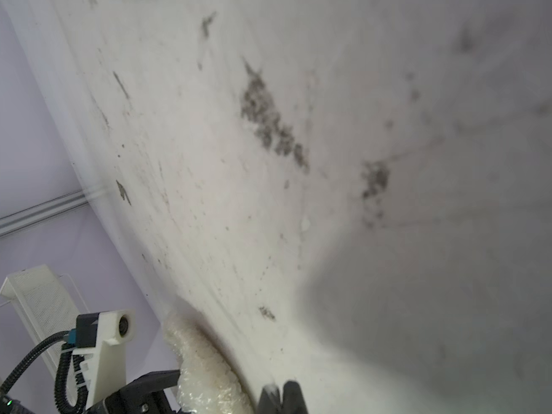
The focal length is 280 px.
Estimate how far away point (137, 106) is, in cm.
14.5
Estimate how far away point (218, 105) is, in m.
0.088
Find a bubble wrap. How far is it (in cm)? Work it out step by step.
Location: (212, 396)
Edges: (179, 403), (241, 387)
Size in the image = √((241 - 179)² + (403 - 387)²) = 64 px
Physical size ≈ 5.5 cm
Distance = focal length · physical size / size in the image = 280 · 5.5 / 64 = 24.1 cm
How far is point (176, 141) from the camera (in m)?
0.126
